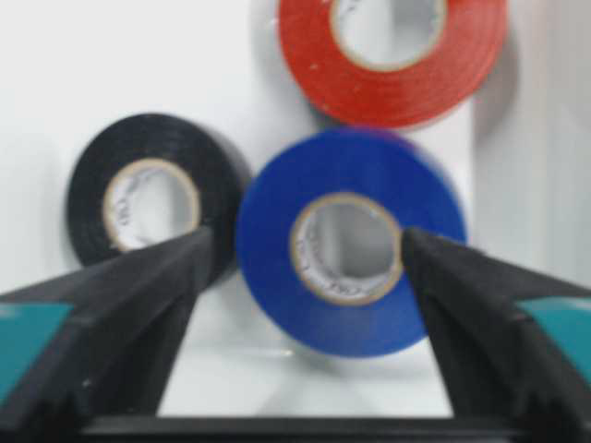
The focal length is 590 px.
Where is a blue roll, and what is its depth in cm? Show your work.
Location: (343, 314)
Edges: (302, 343), (391, 133)
Size in the image = sqrt((391 - 302)^2 + (343 - 133)^2) = 228 px
True size ≈ 7.6 cm
Depth = focal length * true size / size in the image = 590 * 7.6 / 228 = 19.7 cm
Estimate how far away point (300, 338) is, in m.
0.198
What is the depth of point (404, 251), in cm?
15.8
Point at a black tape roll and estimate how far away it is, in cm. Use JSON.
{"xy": [167, 140], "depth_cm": 20.5}
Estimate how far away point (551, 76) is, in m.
0.196
